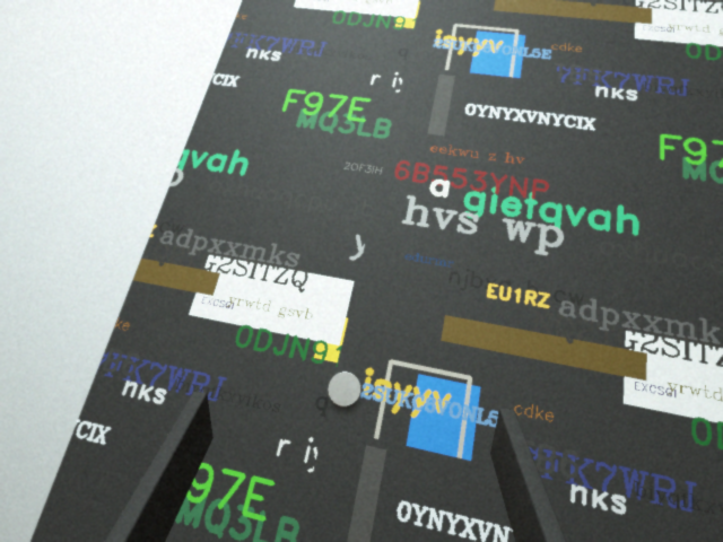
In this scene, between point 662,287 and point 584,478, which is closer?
point 584,478

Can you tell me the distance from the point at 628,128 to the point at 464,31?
0.140 metres

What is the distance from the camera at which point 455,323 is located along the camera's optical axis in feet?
0.874

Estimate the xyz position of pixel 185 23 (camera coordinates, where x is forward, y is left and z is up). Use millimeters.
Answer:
(1423, 566, 799)

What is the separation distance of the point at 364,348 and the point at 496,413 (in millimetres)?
83

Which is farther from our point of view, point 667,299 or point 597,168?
point 597,168

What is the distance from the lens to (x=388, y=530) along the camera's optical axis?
0.234 m

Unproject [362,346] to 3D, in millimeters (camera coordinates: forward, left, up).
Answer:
(267, 0, -45)

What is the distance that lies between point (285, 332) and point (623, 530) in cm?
20.9

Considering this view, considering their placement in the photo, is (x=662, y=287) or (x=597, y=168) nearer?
(x=662, y=287)

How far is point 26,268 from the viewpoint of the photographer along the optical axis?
1179 mm

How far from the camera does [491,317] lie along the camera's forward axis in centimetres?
26.6

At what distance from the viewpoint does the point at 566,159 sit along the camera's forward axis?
296 mm

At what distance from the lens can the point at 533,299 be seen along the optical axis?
267 millimetres

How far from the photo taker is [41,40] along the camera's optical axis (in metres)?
1.451

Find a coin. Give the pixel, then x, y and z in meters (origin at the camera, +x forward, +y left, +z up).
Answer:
(345, 388), at (0.257, 0.010, -0.069)

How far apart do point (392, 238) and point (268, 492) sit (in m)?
0.167

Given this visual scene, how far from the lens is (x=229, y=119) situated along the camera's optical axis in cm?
32.9
